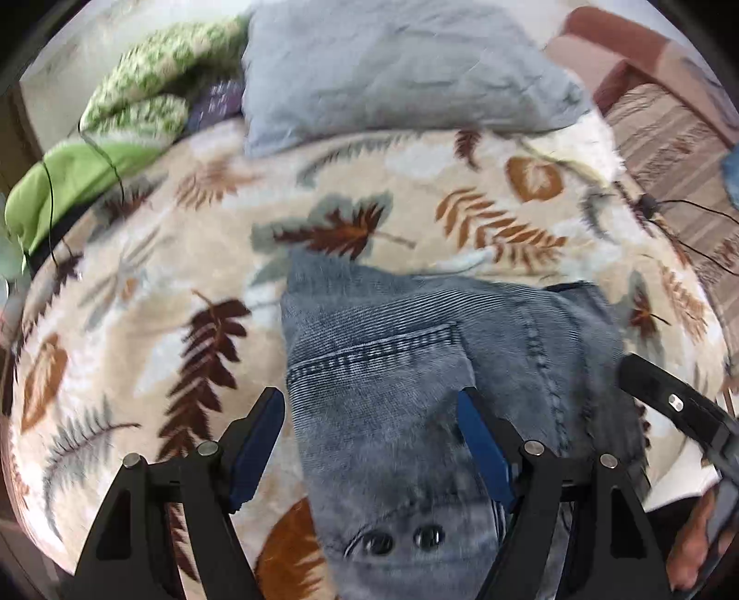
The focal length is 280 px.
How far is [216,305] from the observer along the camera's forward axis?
0.712 ft

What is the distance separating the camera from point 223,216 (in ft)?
0.924

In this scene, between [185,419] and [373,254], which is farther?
[373,254]

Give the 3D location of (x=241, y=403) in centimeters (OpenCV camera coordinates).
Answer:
(-8.7, 6.0, 17.6)

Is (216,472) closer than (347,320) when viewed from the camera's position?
Yes

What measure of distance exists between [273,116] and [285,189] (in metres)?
0.150

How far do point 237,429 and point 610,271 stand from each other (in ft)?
1.128

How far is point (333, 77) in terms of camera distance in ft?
0.984

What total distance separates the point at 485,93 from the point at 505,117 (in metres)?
0.066

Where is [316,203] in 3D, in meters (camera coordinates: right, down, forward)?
(-0.058, -0.126, 0.292)

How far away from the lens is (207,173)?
336 mm

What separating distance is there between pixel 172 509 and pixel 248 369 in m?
0.127

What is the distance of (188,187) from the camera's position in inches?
12.53

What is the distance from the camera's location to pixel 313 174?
0.325 metres

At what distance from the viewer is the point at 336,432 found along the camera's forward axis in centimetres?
13.7

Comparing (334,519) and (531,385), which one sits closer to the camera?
(334,519)

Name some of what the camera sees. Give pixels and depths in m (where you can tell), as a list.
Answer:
- grey pillow (397, 69)
- green cloth (69, 185)
- leaf-print blanket (153, 323): 0.200 m
- green patterned blanket (143, 93)
- striped sofa (669, 139)
- grey-blue denim pants (407, 397): 0.145 m

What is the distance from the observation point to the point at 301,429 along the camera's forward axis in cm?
14.0
